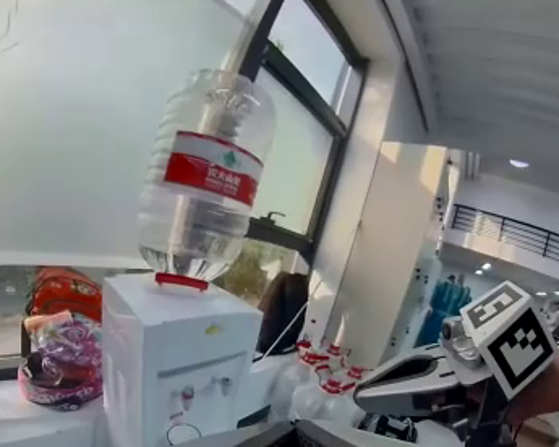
What's the difference between how far the point at <373, 101> is and how far the point at <271, 232> is from the camera? Roughly is fine. Write numbers in words. thirty-one centimetres
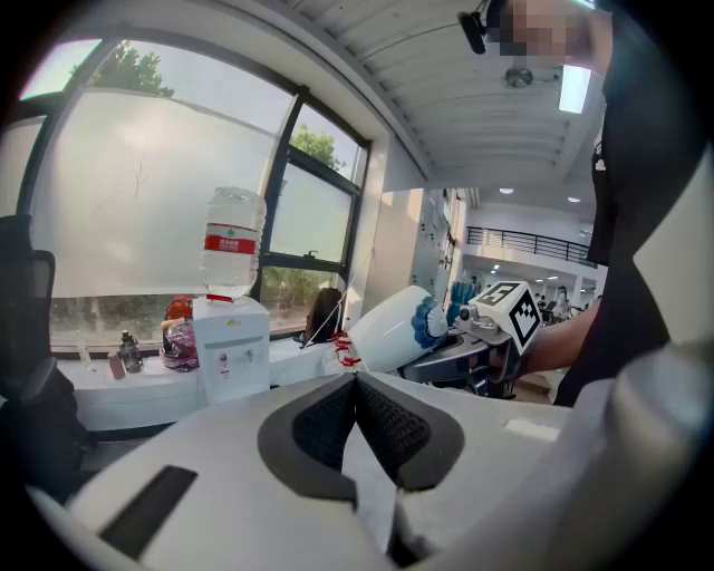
What's the difference between how far the point at <462, 293> is and how far the point at <343, 253> is from the camera? Roughly is fine. Write numbers in words. one hundred centimetres
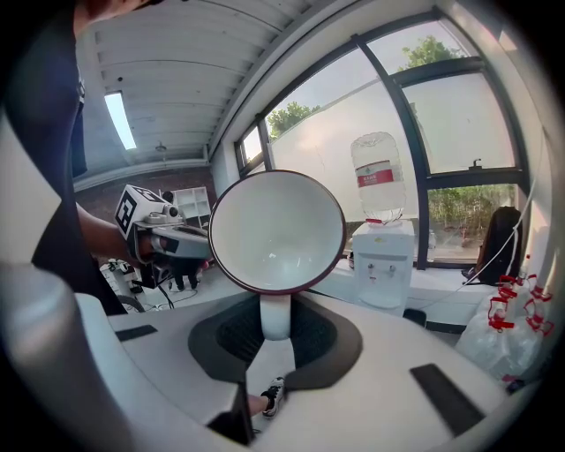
What's the difference between how far the point at <177, 242> is and how far the point at <297, 234> is from the camera? Roughly is fine. Write numbers in words. seven centimetres
